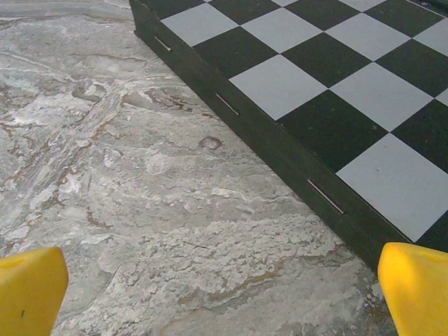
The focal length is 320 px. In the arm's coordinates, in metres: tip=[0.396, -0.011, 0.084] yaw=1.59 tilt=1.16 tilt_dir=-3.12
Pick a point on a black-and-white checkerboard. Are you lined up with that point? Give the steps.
Black-and-white checkerboard: pixel (325, 67)
Going straight down, the gripper lands at: (226, 316)
Error right in the image ≈ 0.062 m
Error up in the image ≈ 0.122 m
Image right, in the arm's axes = (cos(yaw), sin(yaw)) = (cos(1.59), sin(1.59)) = (-0.019, 1.000)
Image up, in the arm's axes = (-sin(yaw), cos(yaw)) = (-1.000, -0.019)
Move = error right × image right + error up × image up = 0.062 × (-0.019, 1.000) + 0.122 × (-1.000, -0.019) = (-0.123, 0.060) m
New position = tip + move = (0.396, -0.011) + (-0.123, 0.060) = (0.273, 0.049) m
Distance to move = √((-0.123)² + 0.060²) = 0.137 m
Lined up (within 0.02 m)? 0.137 ≥ 0.02, so no
